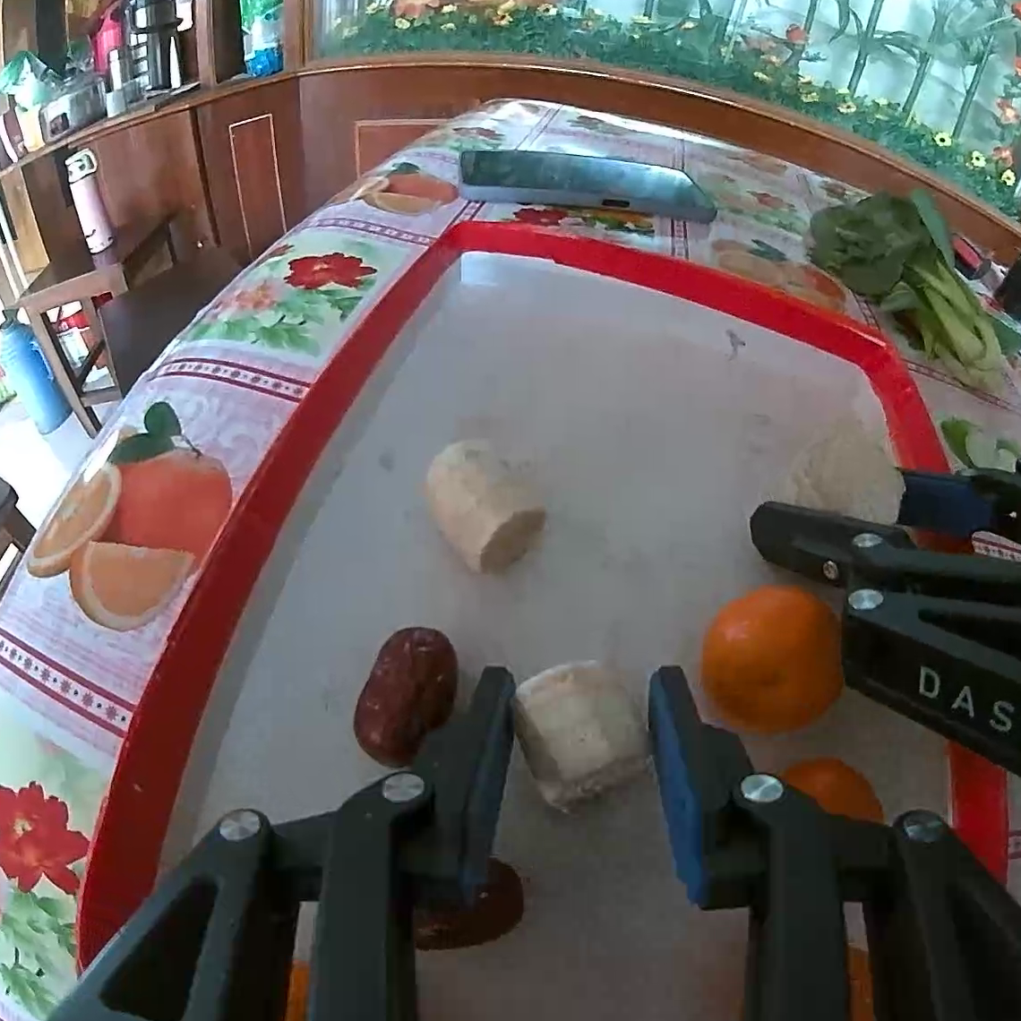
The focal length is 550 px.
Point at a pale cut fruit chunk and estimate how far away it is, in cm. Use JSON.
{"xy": [578, 743], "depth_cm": 10.0}
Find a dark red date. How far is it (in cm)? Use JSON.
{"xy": [407, 694], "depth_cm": 10.6}
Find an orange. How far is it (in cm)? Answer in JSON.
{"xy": [770, 658], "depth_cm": 11.4}
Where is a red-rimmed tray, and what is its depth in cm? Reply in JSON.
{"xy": [246, 506], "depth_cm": 11.5}
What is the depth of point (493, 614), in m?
0.14
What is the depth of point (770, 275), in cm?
27.7
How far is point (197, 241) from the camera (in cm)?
91.2
